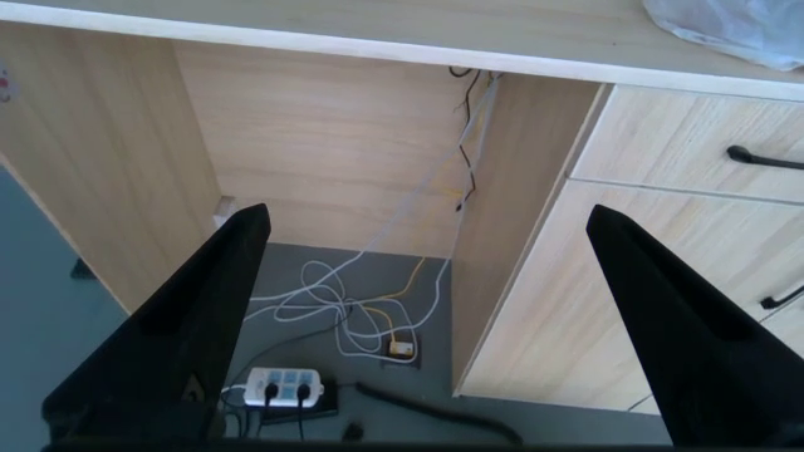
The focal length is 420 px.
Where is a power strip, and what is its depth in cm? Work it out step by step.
Position in the image: (289, 378)
Edges: (283, 405), (284, 369)
Size in pixels = √((284 - 283)² + (405 - 369)²) = 36 px
Real size ≈ 8.7 cm
Distance = focal length × real size / size in pixels = 420 × 8.7 / 36 = 101.5 cm
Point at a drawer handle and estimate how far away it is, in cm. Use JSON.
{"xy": [738, 152], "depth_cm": 47.3}
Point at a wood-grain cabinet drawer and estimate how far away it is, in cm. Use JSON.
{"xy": [557, 357], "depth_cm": 89.0}
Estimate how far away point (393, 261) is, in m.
1.361
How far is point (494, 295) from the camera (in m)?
0.793
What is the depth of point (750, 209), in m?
0.547
